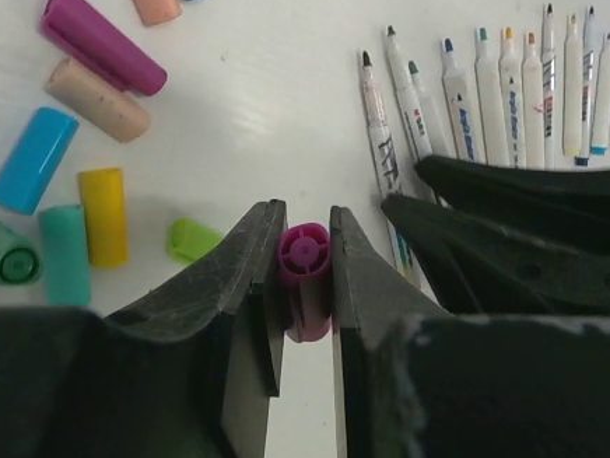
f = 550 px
Input: Could you tell me the width of the magenta cap at [74, 25]?
Output: 0.6 inches
Input: The magenta cap at [74, 25]: how long?
Output: 1.6 inches
Input: The pen at [372, 102] vs the green cap at [193, 240], which is nearer the lens?
Output: The green cap
Input: Could you estimate how far the magenta cap at [74, 25] is from the camera?
Output: 6.2 inches
